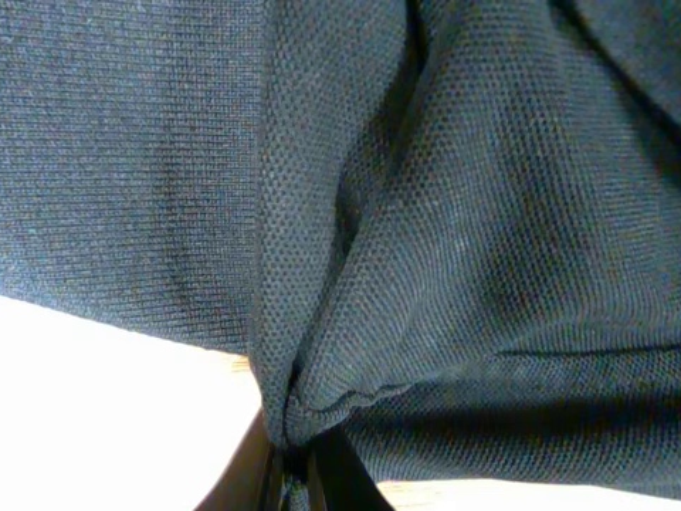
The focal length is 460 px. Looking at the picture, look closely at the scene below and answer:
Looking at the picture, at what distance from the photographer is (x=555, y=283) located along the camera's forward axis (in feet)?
0.312

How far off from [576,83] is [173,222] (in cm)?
7.9

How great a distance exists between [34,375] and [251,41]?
0.082 m

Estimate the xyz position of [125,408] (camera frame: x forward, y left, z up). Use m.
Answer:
(0.098, 0.048, -0.034)

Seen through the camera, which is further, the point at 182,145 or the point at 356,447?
the point at 356,447

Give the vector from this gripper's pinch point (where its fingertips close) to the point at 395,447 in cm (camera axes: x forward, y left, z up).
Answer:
(1.1, -2.2, -1.0)

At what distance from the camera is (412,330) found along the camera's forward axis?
0.098m

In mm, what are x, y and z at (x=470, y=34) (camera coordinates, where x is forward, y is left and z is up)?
(80, -22, 37)

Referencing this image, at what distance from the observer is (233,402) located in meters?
0.102

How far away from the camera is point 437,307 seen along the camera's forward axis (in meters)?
0.096

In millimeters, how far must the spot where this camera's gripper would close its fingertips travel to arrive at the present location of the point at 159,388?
31

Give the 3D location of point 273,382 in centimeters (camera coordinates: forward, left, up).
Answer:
(8.4, 1.2, -2.3)

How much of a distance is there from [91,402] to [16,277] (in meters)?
0.033

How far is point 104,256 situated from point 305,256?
0.038m

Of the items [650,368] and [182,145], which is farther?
[650,368]

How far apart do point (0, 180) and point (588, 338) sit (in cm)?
12.4

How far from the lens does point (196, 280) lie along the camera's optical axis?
8.7cm

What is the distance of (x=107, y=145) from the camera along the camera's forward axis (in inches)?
3.04

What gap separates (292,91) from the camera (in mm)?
75

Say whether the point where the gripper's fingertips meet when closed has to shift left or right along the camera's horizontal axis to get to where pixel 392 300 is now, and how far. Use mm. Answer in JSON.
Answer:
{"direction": "right", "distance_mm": 19}

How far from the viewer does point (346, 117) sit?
3.17 inches

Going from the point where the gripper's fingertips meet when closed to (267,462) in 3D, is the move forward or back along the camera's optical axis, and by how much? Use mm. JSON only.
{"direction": "back", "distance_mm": 29}

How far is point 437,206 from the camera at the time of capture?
0.086m

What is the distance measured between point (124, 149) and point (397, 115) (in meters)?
0.049

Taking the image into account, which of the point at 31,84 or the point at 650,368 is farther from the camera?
the point at 650,368
